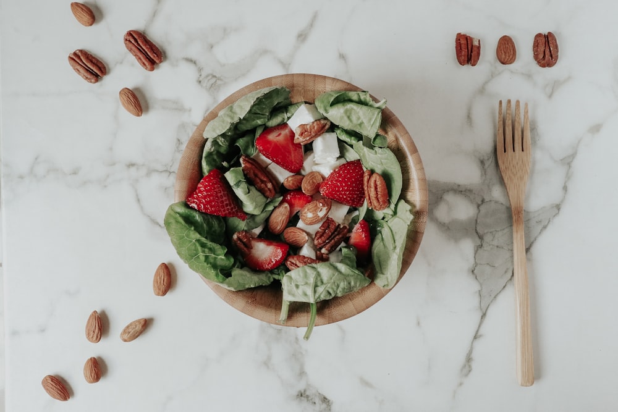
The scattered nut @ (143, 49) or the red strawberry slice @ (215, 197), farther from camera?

scattered nut

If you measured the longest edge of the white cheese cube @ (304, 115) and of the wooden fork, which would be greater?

wooden fork

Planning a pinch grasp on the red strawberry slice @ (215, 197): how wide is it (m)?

0.024

